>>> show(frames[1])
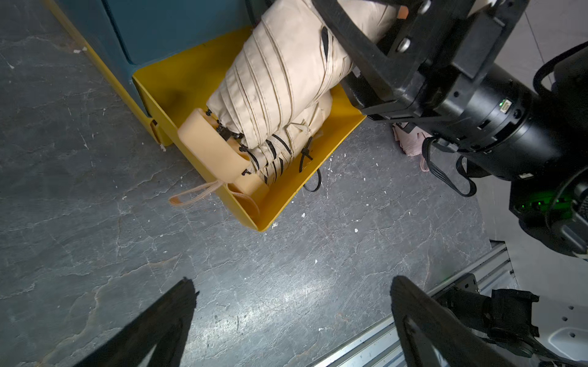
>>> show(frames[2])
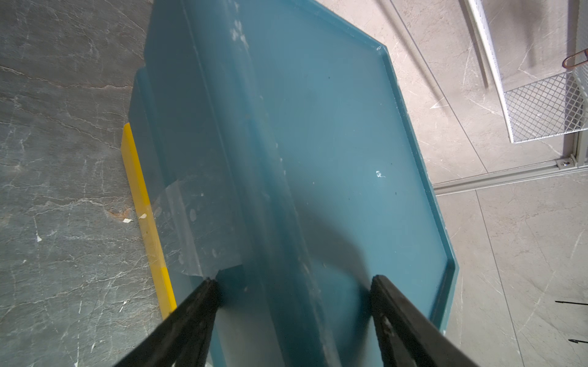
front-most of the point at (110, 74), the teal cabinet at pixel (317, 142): The teal cabinet at pixel (317, 142).
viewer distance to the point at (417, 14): 30.4 centimeters.
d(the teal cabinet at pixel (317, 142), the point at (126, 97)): 26.3 centimeters.
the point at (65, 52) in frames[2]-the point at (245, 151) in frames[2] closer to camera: The point at (245, 151) in frames[2].
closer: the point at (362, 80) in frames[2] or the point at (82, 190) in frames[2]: The point at (362, 80) in frames[2].
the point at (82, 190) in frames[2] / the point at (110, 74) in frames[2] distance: 12.8 centimeters.
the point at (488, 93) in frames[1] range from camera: 13.3 centimeters.
